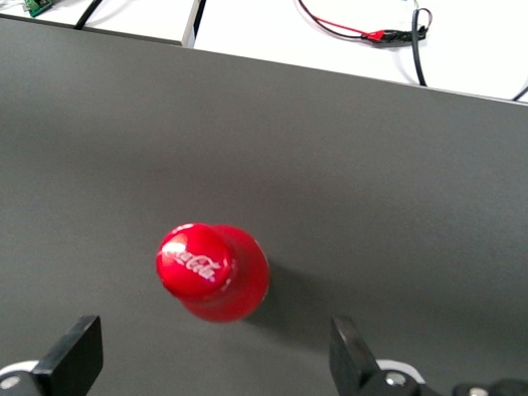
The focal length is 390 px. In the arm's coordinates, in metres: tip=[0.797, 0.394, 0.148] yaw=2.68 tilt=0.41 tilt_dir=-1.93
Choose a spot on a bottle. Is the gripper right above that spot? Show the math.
Bottle: at (210, 271)
Spot straight below the gripper: (219, 318)
Offset right in the picture ≈ 0.002 m
Offset up in the picture ≈ 0.018 m
Picture right, in the arm's axes = (cos(yaw), sin(yaw)) = (cos(2.68), sin(2.68)) = (-0.895, 0.445)
Picture up, in the arm's axes = (-sin(yaw), cos(yaw)) = (-0.445, -0.895)
Move = offset right × picture right + offset up × picture up = 0.002 × (-0.895, 0.445) + 0.018 × (-0.445, -0.895) = (-0.010, -0.015) m
Goal = tip + move = (0.797, 0.394) + (-0.010, -0.015) = (0.787, 0.379) m
Length of the move = √((-0.010)² + (-0.015)²) = 0.018 m
Lined up (within 0.02 m)? 0.018 < 0.02, so yes
